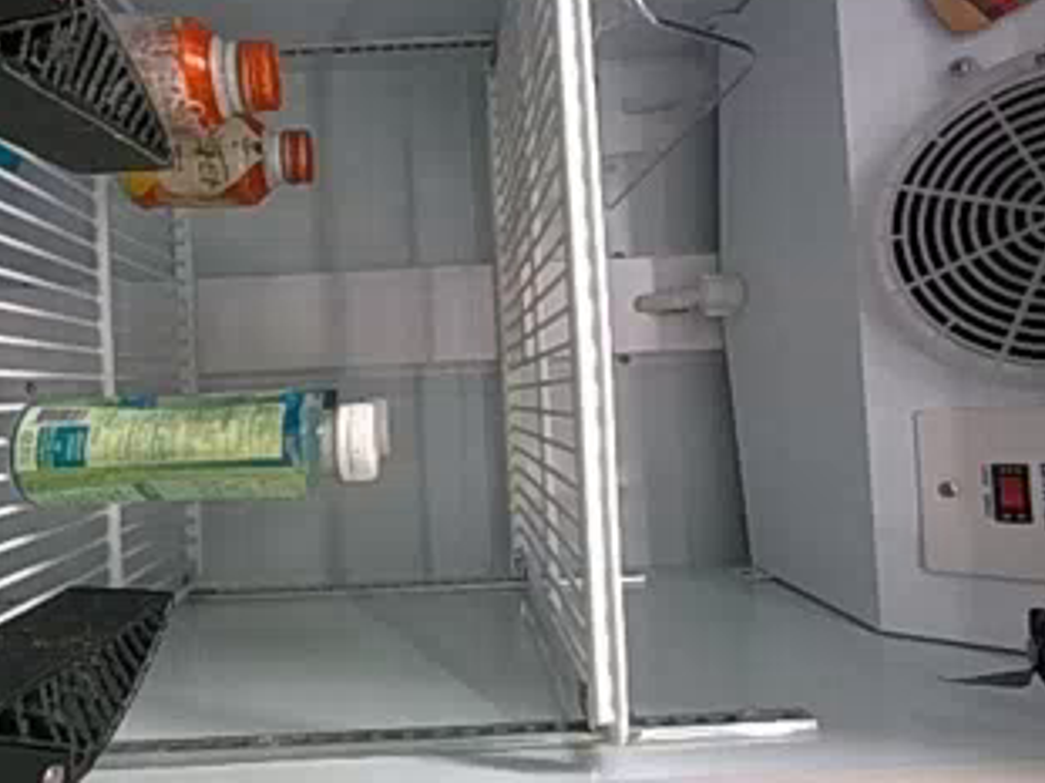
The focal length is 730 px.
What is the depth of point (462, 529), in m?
0.659
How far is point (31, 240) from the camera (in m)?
0.652
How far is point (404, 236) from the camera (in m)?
0.661
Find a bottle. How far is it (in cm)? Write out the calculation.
Position in the image: (210, 75)
Edge pixels: (201, 25), (201, 136)
Span in the image = 136 - 25 = 111 px
True span ≈ 5.6 cm
Distance from the camera = focal length × true span / span in the image = 730 × 5.6 / 111 = 36.8 cm
